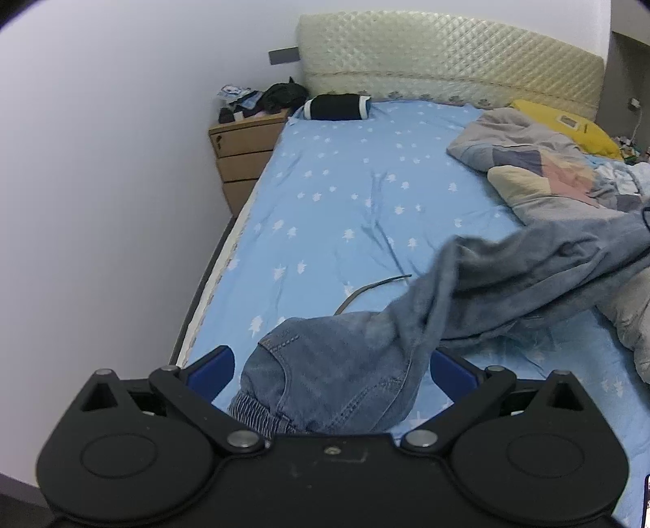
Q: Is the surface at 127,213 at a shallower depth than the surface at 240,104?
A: yep
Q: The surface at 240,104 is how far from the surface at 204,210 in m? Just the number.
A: 0.57
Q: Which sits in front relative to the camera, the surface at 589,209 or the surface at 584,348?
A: surface at 584,348
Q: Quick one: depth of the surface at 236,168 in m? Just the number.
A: 1.43
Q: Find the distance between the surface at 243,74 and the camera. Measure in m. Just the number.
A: 1.38
